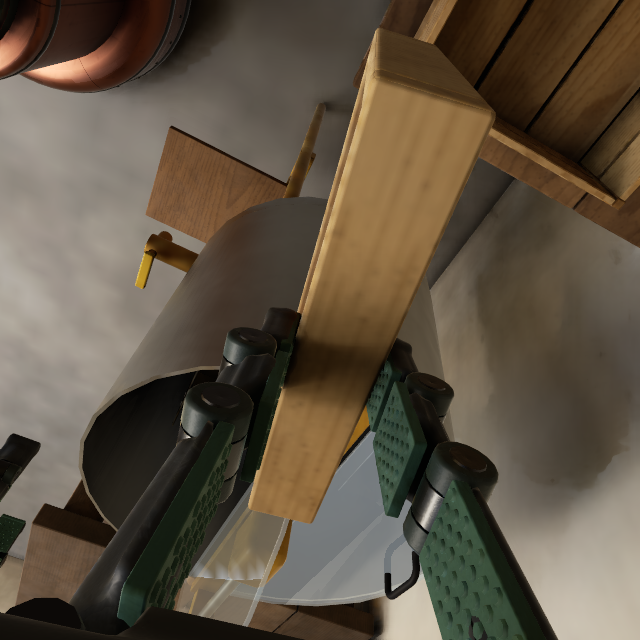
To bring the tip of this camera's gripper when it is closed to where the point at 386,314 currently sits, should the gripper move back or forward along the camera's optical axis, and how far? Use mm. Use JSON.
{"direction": "back", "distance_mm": 19}

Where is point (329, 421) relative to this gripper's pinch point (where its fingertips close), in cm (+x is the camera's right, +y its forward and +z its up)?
(-0.1, 1.2, -2.0)

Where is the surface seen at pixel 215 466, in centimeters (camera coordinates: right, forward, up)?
(-2.0, 9.1, -2.8)

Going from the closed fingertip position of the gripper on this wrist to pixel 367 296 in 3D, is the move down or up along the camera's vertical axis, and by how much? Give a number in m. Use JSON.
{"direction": "up", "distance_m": 0.026}

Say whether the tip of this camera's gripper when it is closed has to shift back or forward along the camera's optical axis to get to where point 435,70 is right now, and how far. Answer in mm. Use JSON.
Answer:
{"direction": "back", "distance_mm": 22}

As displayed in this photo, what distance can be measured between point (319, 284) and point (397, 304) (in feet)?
0.082

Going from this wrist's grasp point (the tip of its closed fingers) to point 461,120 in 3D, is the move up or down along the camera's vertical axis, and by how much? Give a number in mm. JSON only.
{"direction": "up", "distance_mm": 68}

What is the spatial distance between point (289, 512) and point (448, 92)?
0.601 feet

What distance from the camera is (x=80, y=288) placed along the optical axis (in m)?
1.602

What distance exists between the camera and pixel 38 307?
5.478 feet

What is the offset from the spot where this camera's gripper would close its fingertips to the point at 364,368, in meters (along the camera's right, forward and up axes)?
(0.011, -0.005, 0.002)

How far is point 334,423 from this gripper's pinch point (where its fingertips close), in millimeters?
24

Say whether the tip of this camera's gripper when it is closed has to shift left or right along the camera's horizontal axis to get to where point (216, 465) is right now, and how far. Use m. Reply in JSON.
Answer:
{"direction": "left", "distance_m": 0.025}

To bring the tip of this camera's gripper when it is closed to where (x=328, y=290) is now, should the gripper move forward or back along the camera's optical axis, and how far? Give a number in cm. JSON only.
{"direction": "back", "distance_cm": 2.2}

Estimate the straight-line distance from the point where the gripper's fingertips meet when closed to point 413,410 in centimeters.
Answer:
4.3

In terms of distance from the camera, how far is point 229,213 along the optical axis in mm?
979

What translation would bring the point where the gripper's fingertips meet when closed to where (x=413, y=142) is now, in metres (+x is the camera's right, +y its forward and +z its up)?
(0.019, -0.050, 0.064)

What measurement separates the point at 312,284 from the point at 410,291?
3.0cm

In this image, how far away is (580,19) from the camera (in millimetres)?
461

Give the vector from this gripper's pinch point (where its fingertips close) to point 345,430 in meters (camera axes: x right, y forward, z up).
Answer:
(0.005, 0.014, -0.024)
